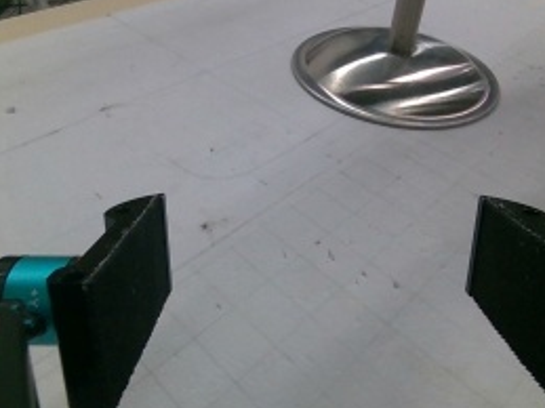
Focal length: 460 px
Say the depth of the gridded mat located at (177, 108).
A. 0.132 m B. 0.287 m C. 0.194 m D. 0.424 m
B. 0.287 m
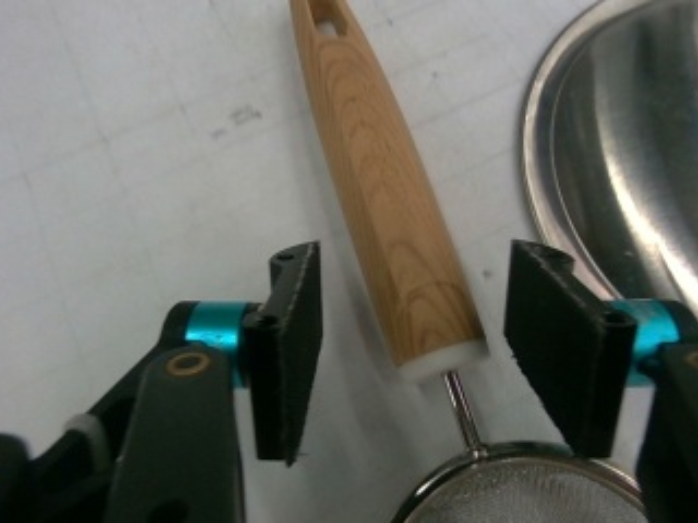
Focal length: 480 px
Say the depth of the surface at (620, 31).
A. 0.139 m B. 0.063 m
A. 0.139 m
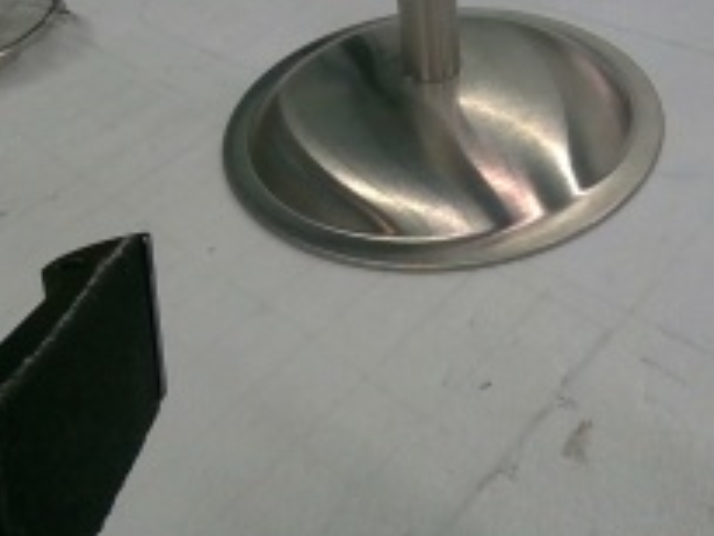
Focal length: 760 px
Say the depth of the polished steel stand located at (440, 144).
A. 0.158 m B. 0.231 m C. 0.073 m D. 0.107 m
B. 0.231 m
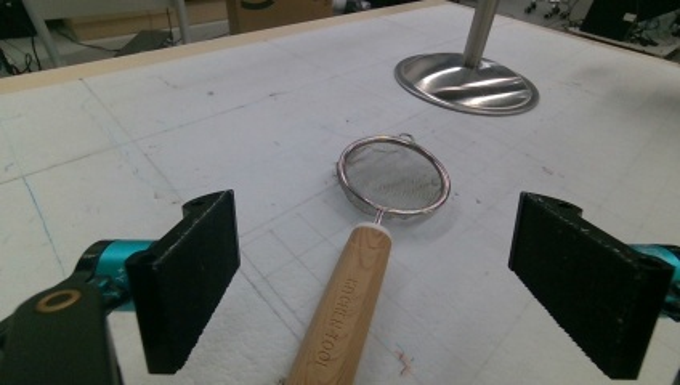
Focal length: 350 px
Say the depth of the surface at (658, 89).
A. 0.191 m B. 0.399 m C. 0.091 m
B. 0.399 m
